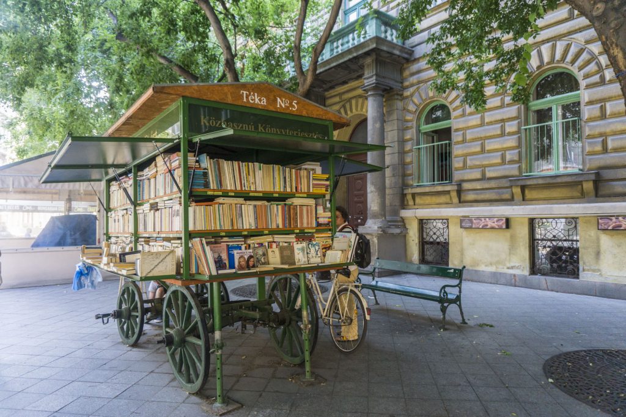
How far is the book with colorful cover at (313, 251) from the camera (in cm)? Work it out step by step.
Endpoints: (313, 241), (315, 263)
True size ≈ 26.6 cm
Size in pixels = sqrt((315 - 313)^2 + (263 - 241)^2) = 22 px
Focal length ≈ 390 px
Depth = focal length * true size / size in pixels = 390 * 26.6 / 22 = 471.5 cm
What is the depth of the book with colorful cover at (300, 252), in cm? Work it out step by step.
Endpoints: (299, 242), (301, 264)
True size ≈ 26.2 cm
Size in pixels = sqrt((301 - 299)^2 + (264 - 242)^2) = 22 px
Depth = focal length * true size / size in pixels = 390 * 26.2 / 22 = 464.5 cm
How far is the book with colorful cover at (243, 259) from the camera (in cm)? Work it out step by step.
Endpoints: (234, 260), (255, 260)
True size ≈ 22.7 cm
Size in pixels = 255 - 234 = 21 px
Depth = focal length * true size / size in pixels = 390 * 22.7 / 21 = 421.6 cm
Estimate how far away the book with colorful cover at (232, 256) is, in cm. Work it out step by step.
Endpoints: (234, 244), (234, 268)
True size ≈ 25.3 cm
Size in pixels = 268 - 244 = 24 px
Depth = focal length * true size / size in pixels = 390 * 25.3 / 24 = 411.1 cm
